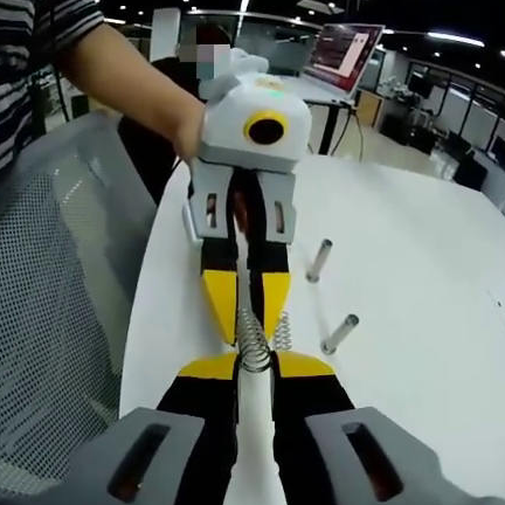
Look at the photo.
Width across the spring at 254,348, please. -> 0.6 inches
